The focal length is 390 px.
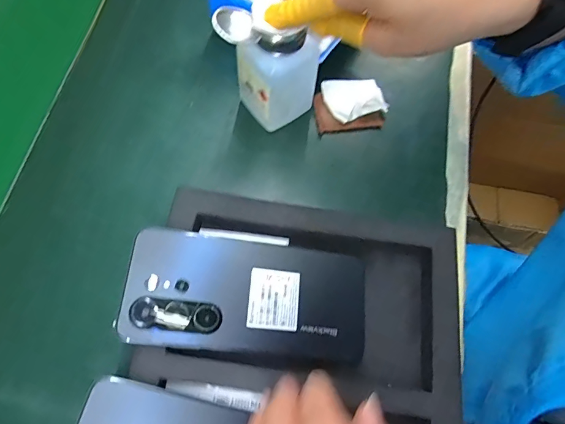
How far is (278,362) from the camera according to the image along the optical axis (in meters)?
0.264

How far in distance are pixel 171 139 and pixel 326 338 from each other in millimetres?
221

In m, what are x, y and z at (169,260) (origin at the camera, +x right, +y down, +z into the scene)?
(-0.079, 0.034, 0.270)

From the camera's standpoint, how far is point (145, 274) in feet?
0.868

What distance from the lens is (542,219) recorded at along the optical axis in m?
1.104

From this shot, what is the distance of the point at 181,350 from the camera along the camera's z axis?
25.6 centimetres

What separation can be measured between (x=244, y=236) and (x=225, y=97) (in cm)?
14.5

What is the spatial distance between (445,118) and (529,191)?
92.6cm

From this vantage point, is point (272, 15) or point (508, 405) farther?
point (272, 15)

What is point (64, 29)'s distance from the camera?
104.5cm

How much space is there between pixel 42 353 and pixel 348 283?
0.230m

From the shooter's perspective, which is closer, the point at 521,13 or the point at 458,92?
the point at 521,13

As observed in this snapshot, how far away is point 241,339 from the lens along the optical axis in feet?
0.862

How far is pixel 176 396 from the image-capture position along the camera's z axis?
24.4 centimetres

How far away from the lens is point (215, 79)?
38.1 centimetres

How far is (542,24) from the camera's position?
0.224m

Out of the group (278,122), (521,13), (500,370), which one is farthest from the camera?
(278,122)

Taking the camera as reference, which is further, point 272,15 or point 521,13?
point 272,15

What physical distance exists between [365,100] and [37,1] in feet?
3.385

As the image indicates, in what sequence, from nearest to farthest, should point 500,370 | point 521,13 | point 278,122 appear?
point 521,13 → point 500,370 → point 278,122

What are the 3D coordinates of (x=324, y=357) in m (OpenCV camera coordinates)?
(0.029, 0.102, 0.272)

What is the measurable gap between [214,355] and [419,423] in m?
0.140

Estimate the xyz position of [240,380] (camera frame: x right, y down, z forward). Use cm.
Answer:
(-2.8, 11.2, 25.8)
